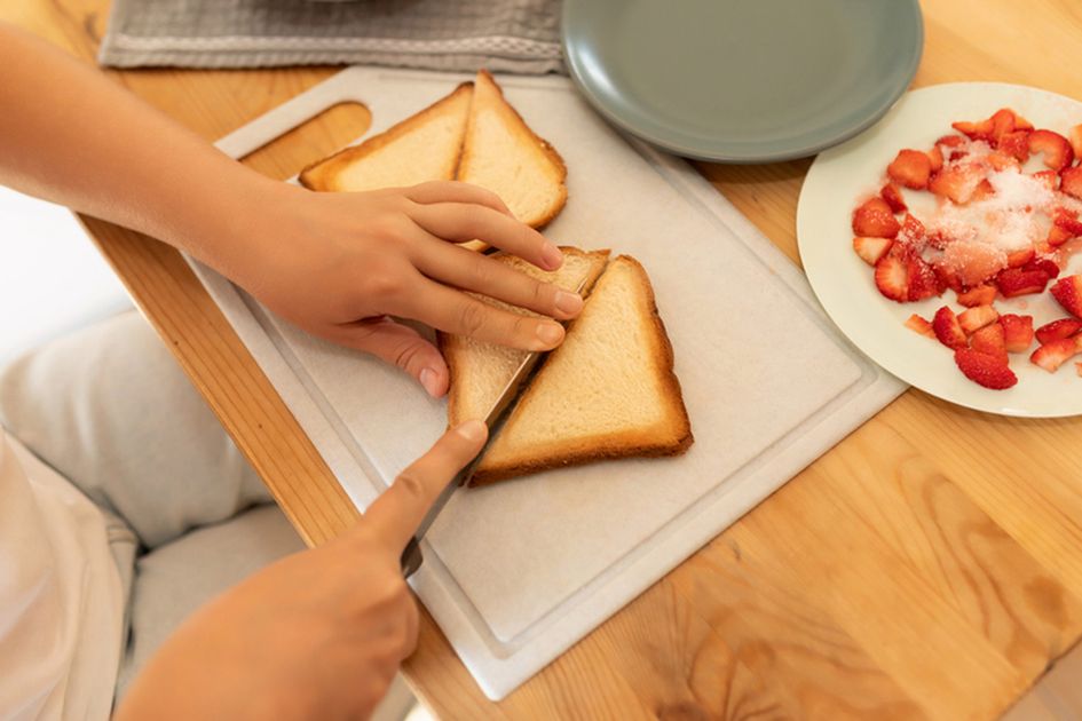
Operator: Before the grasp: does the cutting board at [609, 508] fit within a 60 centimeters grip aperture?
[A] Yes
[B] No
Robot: [A] Yes
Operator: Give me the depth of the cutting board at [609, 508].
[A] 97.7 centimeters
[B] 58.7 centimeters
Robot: [B] 58.7 centimeters
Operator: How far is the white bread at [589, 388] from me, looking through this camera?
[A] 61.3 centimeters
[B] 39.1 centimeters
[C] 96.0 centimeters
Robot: [A] 61.3 centimeters
